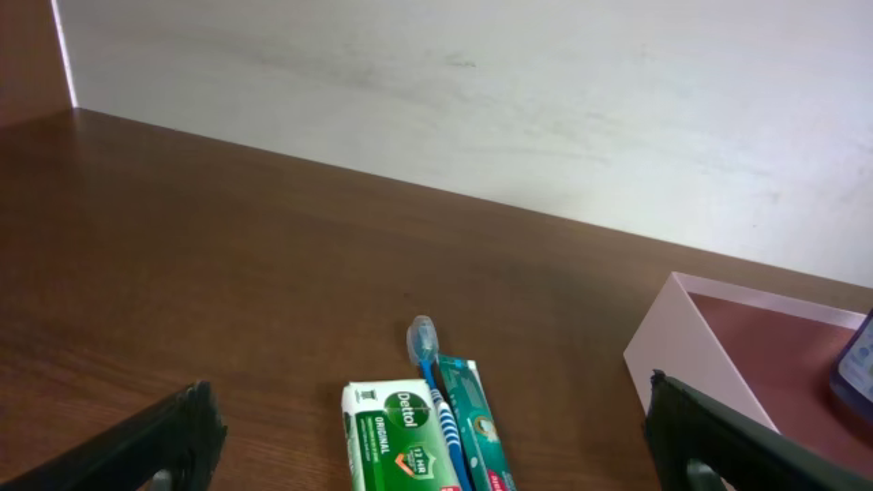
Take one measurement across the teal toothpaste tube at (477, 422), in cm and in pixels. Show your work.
Actual span ≈ 2.1 cm
Edges: (460, 428), (491, 418)
Apparent span = sqrt((491 - 460)^2 + (428 - 418)^2) = 33 px
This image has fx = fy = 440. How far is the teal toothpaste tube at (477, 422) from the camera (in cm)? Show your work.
Depth = focal length * actual span / apparent span = 440 * 2.1 / 33 = 28.0 cm
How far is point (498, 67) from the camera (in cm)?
54.3
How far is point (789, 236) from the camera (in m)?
0.61
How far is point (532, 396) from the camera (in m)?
0.34
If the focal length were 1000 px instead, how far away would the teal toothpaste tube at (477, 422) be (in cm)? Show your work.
Depth = focal length * actual span / apparent span = 1000 * 2.1 / 33 = 63.6 cm
